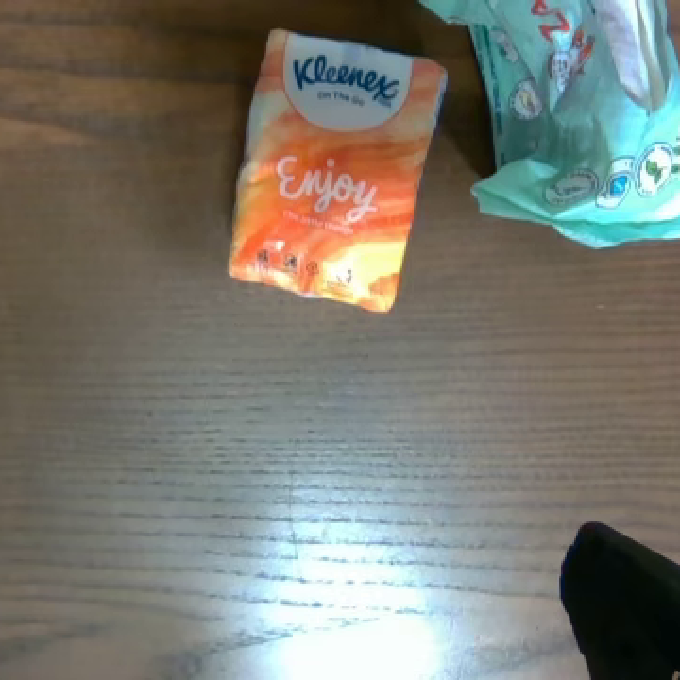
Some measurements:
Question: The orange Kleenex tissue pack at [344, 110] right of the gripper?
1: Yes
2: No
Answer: 1

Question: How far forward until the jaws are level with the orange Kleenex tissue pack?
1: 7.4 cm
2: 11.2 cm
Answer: 2

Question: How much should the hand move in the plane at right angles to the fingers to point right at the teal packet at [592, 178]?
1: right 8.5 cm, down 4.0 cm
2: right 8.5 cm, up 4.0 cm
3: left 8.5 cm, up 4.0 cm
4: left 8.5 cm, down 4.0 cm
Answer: 2

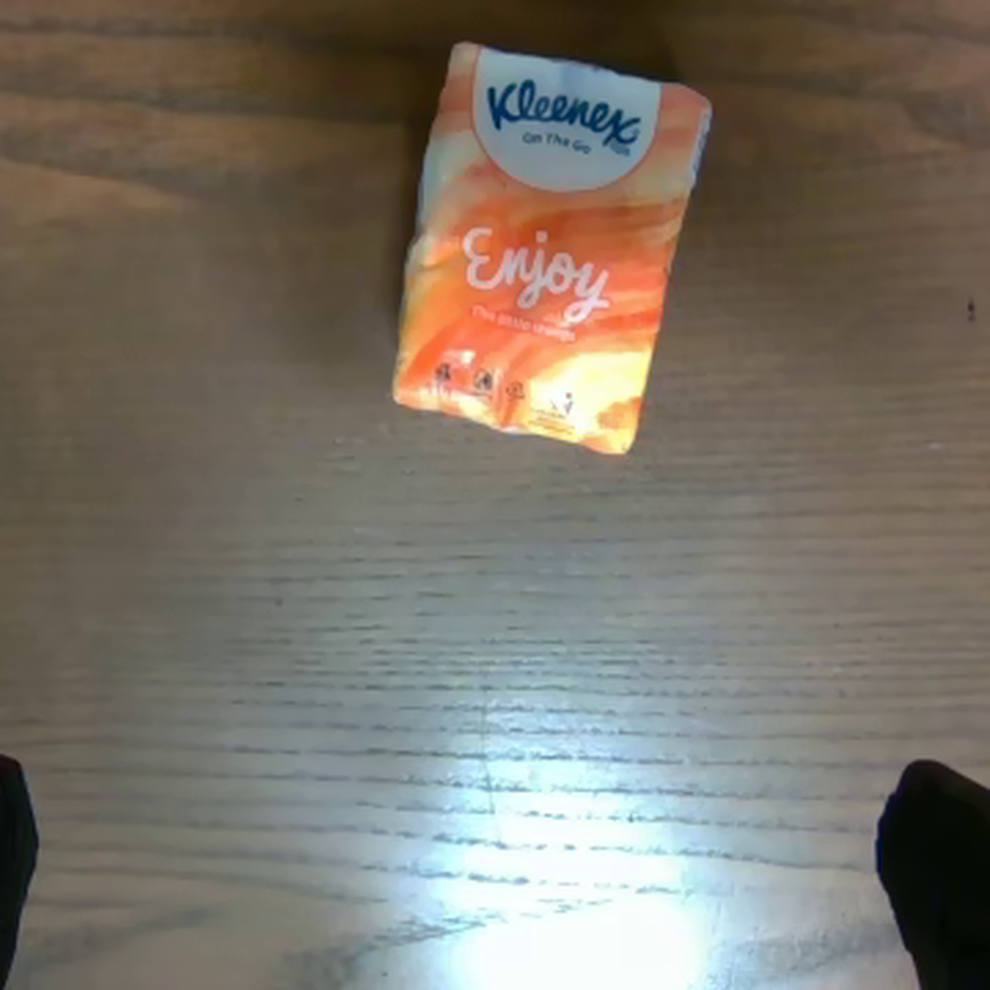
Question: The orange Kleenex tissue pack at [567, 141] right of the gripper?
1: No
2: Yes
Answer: 2

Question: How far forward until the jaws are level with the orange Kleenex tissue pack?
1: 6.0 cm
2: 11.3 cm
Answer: 2

